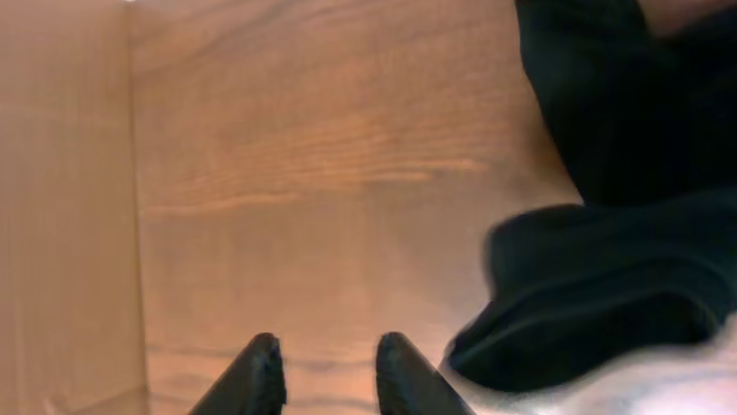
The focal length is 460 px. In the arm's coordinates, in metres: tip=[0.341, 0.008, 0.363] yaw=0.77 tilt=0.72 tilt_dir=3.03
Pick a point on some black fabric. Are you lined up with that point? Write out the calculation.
Black fabric: at (625, 272)
Going straight down, the gripper lands at: (524, 261)
Offset right in the picture ≈ 0.078 m
Offset up in the picture ≈ -0.004 m
Picture right, in the arm's axes = (cos(yaw), sin(yaw)) = (cos(0.77), sin(0.77)) = (0.718, 0.696)
Picture up, in the arm's axes = (-sin(yaw), cos(yaw)) = (-0.696, 0.718)
Move = offset right * picture right + offset up * picture up = 0.078 * (0.718, 0.696) + (-0.004) * (-0.696, 0.718) = (0.059, 0.051) m
Goal = tip + move = (0.341, 0.008) + (0.059, 0.051) = (0.400, 0.059) m
Distance to move = sqrt(0.059^2 + 0.051^2) = 0.078 m
Lined up (within 0.02 m)? 0.078 >= 0.02, so no
